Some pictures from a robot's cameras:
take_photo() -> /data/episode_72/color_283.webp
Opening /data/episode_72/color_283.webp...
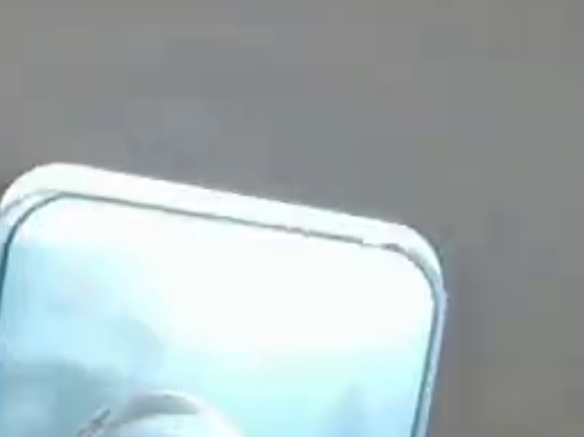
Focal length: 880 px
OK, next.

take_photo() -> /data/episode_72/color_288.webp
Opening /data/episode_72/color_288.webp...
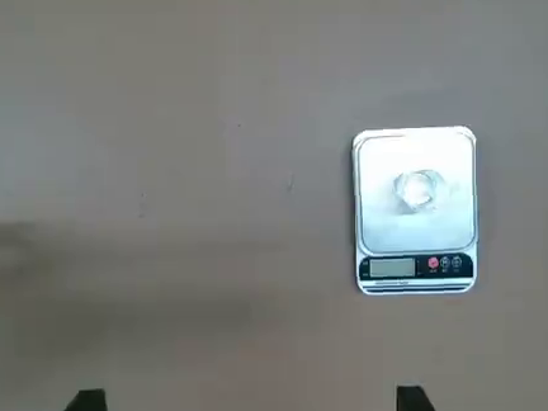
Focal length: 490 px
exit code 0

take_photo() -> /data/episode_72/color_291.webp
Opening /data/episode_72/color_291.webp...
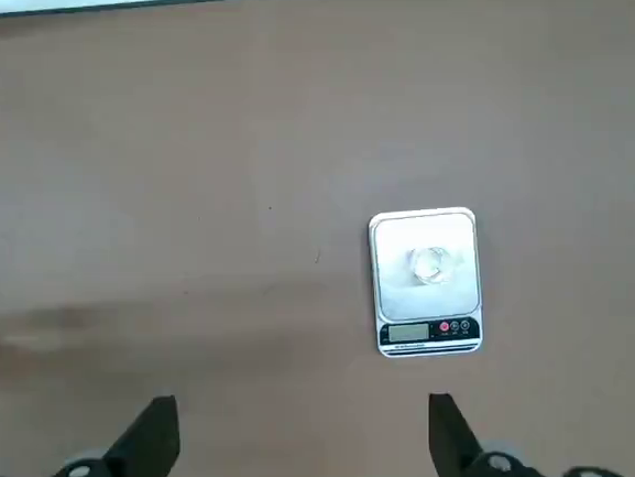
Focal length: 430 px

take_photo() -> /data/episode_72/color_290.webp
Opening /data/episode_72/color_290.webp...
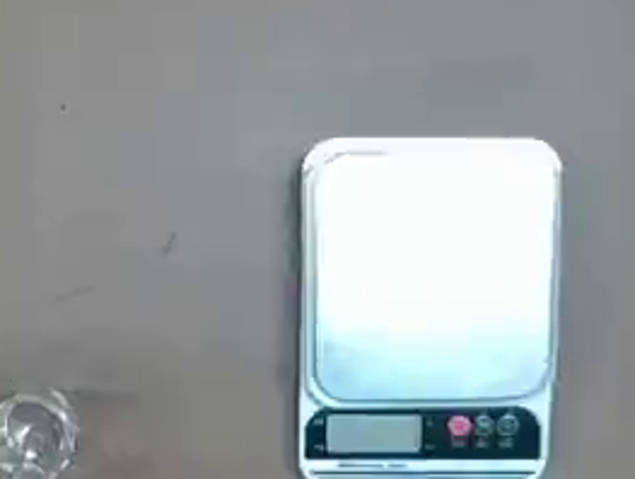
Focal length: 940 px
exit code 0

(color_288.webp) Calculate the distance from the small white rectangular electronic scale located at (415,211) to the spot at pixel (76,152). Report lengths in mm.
Straight line: 439 mm.
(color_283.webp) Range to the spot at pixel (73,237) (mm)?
256 mm, roughly.
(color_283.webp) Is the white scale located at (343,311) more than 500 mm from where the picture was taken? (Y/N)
N.
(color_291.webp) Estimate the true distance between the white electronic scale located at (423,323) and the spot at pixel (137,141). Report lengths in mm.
About 485 mm, straight-line.
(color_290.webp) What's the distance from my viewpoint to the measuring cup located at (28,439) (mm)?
I'd estimate 540 mm.
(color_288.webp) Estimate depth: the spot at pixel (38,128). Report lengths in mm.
About 650 mm.
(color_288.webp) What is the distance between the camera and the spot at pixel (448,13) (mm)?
The spot at pixel (448,13) sits about 594 mm away.
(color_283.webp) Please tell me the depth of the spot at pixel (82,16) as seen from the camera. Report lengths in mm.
Depth: 282 mm.
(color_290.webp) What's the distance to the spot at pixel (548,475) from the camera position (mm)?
It's roughly 577 mm from the lens.
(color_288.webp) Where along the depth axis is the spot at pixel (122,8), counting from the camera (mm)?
Maybe 628 mm.
